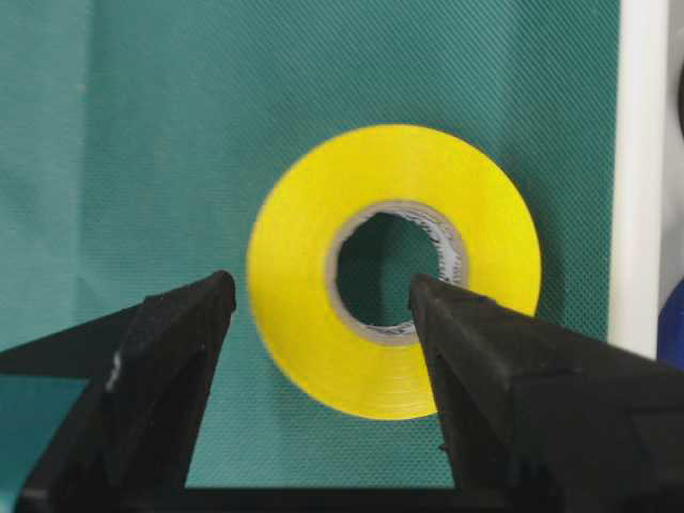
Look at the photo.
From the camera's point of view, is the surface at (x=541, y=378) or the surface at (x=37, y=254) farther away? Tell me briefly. the surface at (x=37, y=254)
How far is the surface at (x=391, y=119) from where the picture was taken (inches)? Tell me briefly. I'd estimate 7.7 inches.
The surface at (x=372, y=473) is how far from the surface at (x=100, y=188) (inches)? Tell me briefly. Estimated: 4.3 inches.
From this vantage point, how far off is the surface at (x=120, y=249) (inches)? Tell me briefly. 7.4 inches from the camera.
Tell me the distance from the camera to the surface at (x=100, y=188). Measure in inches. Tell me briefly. Looks like 7.4 inches.
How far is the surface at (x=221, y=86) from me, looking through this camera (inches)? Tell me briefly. About 7.5 inches from the camera.
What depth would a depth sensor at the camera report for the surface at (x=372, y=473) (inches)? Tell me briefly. Around 7.6 inches.
